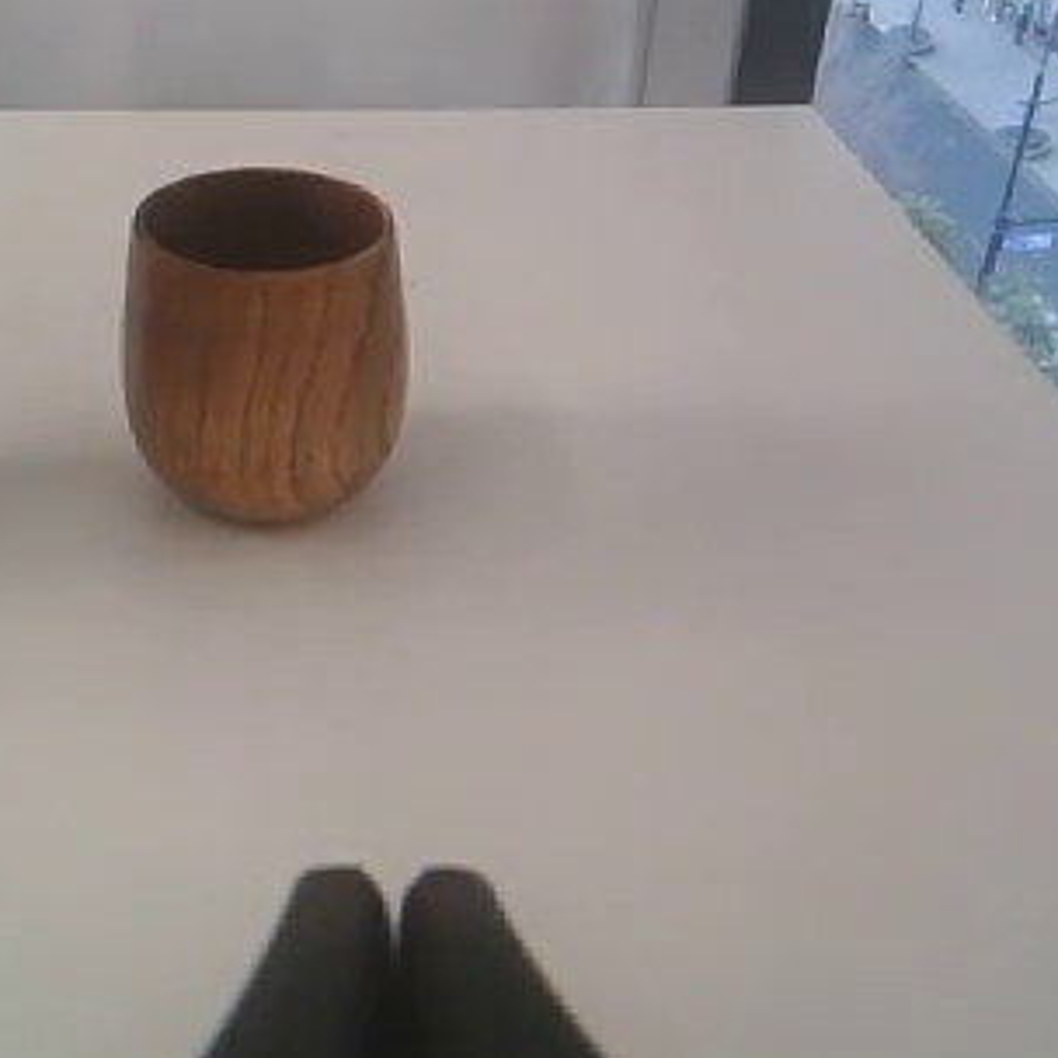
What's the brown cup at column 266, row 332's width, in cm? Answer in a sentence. The real width of the brown cup at column 266, row 332 is roughly 7.2 cm.
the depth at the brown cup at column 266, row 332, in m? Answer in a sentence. From the lens, the brown cup at column 266, row 332 is about 0.408 m away.
